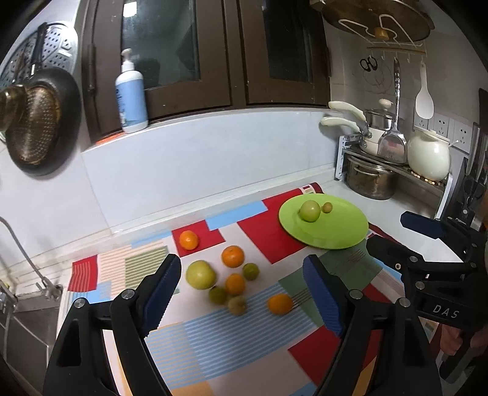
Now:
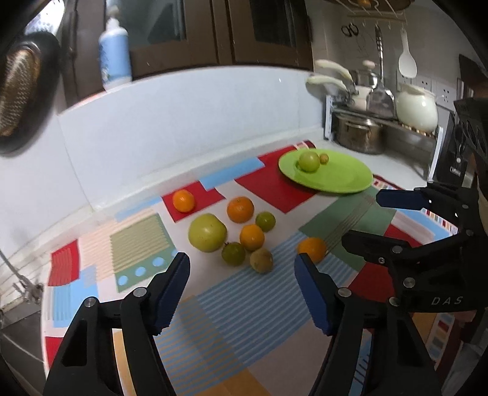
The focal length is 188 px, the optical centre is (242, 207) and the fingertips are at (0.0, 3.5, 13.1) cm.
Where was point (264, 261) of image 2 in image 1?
[237, 308]
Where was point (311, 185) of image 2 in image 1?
[302, 238]
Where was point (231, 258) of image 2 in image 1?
[215, 298]
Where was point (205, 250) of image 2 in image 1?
[196, 288]
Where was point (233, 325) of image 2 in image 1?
[206, 348]
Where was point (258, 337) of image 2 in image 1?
[222, 361]
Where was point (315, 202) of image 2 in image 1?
[303, 255]
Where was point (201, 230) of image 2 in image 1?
[195, 273]
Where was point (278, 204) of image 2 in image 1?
[268, 254]
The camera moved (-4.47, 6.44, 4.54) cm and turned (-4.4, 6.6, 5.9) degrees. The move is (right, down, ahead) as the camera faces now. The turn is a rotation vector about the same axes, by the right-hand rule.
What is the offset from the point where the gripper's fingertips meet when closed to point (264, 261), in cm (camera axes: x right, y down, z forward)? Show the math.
Match in image 1: (237, 308)
Lens distortion: significant, but it mostly cancels in the depth
With the camera's turn undone = (237, 308) rotated by (4.4, -6.6, -5.9) degrees = (225, 292)
Disparity in x = 225 - 264 = -39 px
Pixels from centre = 225 - 242 = -17 px
Depth = (focal length * move right - pixels from centre * move ahead) / disparity = (188 * (-4.47) - (-17) * 4.54) / (-39) = (-840.36 - (-77.18)) / (-39) = -763.18 / (-39) = 19.6 cm
Right of the camera ≈ 2.3 cm
Down from the camera ≈ 5.9 cm
From the fingertips = (right, down, depth) - fingertips = (2.3, 5.9, 19.6) - (0.0, 3.5, 13.1) = (2.3, 2.4, 6.5) cm
Is that point where the fingertips would close? no
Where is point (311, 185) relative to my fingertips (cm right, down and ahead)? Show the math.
Match in image 1: (302, 238)
Lens distortion: too large to triangulate
Estimated depth ≈ 33.2 cm
Right of the camera ≈ 12.9 cm
Down from the camera ≈ -4.1 cm
From the fingertips = (right, down, depth) - fingertips = (12.9, -4.1, 33.2) - (0.0, 3.5, 13.1) = (12.9, -7.6, 20.1) cm
Is that point where the fingertips would close? no
